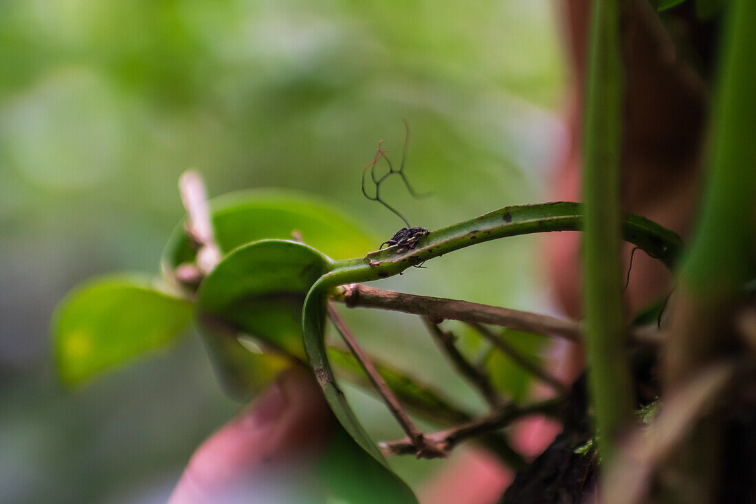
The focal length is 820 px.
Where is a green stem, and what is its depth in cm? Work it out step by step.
Pixel: (438, 247)
Edge pixels: (304, 341), (640, 217)
Size in the image = √((640 - 304)² + (341 - 217)²) = 358 px
Physical size ≈ 6.0 cm
Distance = focal length · physical size / size in the image = 820 · 6.0 / 358 = 13.7 cm
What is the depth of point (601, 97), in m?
0.13
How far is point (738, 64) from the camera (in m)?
0.11
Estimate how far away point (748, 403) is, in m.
0.12
